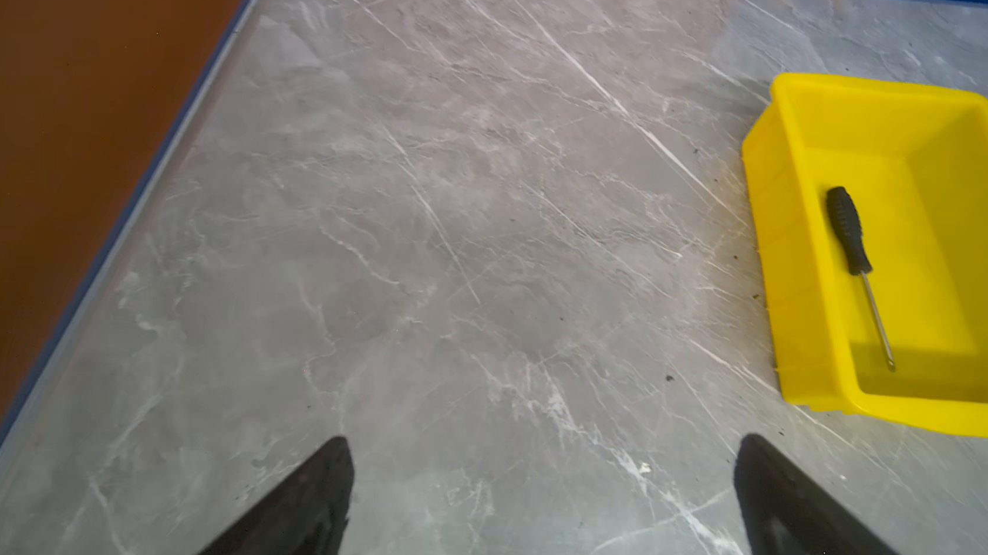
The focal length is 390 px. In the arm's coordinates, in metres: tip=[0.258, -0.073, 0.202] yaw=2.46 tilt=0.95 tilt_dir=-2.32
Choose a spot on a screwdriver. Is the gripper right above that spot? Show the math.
Screwdriver: at (840, 206)
Where the gripper would land: (530, 455)
Offset right in the picture: about 0.262 m
Offset up in the picture: about 0.175 m
Picture right, in the arm's axes = (cos(yaw), sin(yaw)) = (cos(2.46), sin(2.46)) = (-0.777, 0.630)
Picture up, in the arm's axes = (-sin(yaw), cos(yaw)) = (-0.630, -0.777)
Move = offset right * picture right + offset up * picture up = 0.262 * (-0.777, 0.630) + 0.175 * (-0.630, -0.777) = (-0.314, 0.029) m
New position = tip + move = (0.258, -0.073) + (-0.314, 0.029) = (-0.056, -0.044) m
Distance to move = sqrt((-0.314)^2 + 0.029^2) = 0.315 m
Lined up (within 0.02 m)? 0.315 >= 0.02, so no
